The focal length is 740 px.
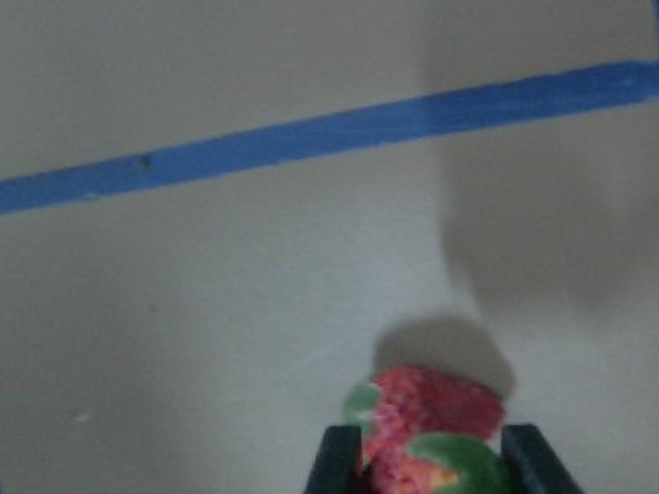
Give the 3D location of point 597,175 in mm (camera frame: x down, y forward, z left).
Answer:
(-16, 166, -61)

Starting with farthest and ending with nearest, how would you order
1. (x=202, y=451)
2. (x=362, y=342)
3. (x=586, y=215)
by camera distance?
1. (x=202, y=451)
2. (x=362, y=342)
3. (x=586, y=215)

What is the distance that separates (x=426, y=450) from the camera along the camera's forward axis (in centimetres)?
14.0

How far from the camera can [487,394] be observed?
7.31 inches

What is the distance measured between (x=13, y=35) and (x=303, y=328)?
11.1 centimetres

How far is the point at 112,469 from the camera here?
24.4cm

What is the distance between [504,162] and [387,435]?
0.225 ft

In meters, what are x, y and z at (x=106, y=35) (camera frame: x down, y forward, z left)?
(-0.055, 0.194, 0.058)

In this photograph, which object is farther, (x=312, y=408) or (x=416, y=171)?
(x=312, y=408)

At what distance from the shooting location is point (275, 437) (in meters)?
0.219

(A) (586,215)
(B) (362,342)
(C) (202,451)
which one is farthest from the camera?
(C) (202,451)

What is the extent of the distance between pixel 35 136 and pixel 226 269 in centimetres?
6.6

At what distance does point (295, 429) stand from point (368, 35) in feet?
0.368

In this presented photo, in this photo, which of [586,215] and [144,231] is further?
[144,231]

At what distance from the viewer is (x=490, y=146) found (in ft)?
0.563

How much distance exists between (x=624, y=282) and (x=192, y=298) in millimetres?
115

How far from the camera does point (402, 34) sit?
17.0 centimetres

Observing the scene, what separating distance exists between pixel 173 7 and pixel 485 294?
0.106m

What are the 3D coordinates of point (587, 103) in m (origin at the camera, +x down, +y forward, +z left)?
(-0.032, 0.161, -0.058)

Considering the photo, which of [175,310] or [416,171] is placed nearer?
[416,171]

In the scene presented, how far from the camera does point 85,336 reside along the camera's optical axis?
0.229 meters

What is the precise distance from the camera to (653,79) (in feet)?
0.510

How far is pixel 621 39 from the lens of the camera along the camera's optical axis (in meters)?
0.155
